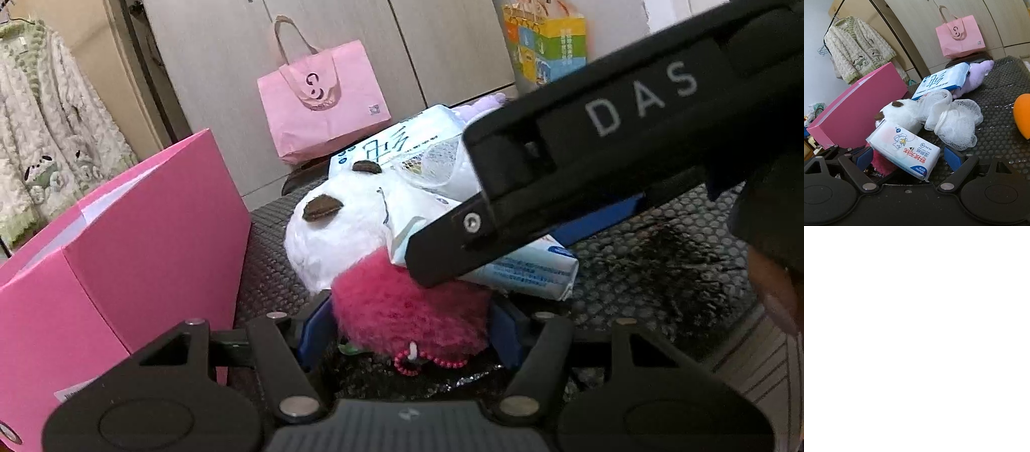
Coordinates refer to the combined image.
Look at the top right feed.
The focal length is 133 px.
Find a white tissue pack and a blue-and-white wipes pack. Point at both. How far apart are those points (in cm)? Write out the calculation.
White tissue pack: pixel (906, 150), depth: about 14.8 cm
Blue-and-white wipes pack: pixel (943, 79), depth: about 23.5 cm
Gap in the image plane: about 13.0 cm
Depth gap = 23.5 - 14.8 = 8.7 cm
Straight-line distance = sqrt(gap in the image plane^2 + depth gap^2) = sqrt(13.0^2 + 8.7^2) = 15.6 cm
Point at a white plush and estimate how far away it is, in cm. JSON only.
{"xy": [901, 111], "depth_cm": 19.4}
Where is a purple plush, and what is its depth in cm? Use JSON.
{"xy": [977, 75], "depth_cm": 21.0}
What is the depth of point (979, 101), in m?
0.199
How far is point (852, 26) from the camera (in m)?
0.921
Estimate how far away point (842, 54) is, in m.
0.892
